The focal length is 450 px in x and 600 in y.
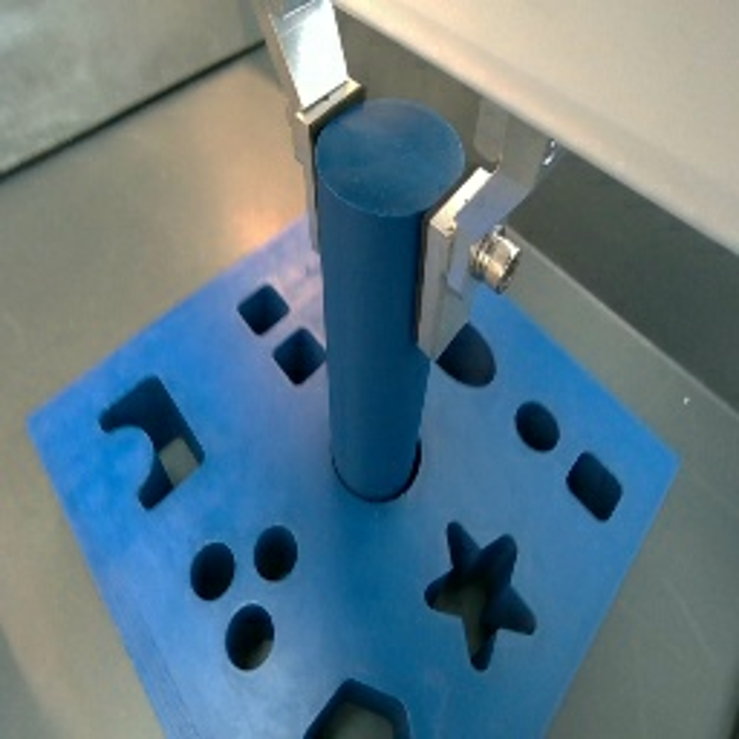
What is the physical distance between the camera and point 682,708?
215 millimetres

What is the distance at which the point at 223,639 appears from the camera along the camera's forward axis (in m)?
0.17

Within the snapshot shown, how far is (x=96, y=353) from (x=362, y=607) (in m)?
0.22

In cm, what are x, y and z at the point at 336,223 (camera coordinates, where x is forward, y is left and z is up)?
(11.5, 0.6, 2.8)

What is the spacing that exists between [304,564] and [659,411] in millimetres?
247

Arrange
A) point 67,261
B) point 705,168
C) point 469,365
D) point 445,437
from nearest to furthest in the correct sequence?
1. point 705,168
2. point 445,437
3. point 469,365
4. point 67,261

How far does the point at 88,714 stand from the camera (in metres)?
0.20

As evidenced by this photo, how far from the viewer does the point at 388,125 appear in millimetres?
122

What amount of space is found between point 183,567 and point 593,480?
195 mm

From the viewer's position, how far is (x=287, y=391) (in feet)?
0.74

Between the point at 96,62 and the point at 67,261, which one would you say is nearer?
the point at 67,261

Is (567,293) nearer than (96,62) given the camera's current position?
Yes

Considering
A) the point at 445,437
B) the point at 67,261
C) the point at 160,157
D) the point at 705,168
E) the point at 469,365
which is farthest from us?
the point at 160,157

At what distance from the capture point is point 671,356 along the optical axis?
31.1cm

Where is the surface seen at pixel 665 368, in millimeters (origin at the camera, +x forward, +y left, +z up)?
(310, -211, 1)

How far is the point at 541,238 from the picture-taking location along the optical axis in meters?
0.35

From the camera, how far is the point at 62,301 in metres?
0.31

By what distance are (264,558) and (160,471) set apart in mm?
60

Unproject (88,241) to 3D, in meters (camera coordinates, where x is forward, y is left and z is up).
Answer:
(0.338, 0.207, 0.073)

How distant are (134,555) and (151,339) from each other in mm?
88

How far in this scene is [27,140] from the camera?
370 millimetres

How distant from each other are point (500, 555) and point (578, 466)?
5.5 cm

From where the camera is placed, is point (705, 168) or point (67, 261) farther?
point (67, 261)
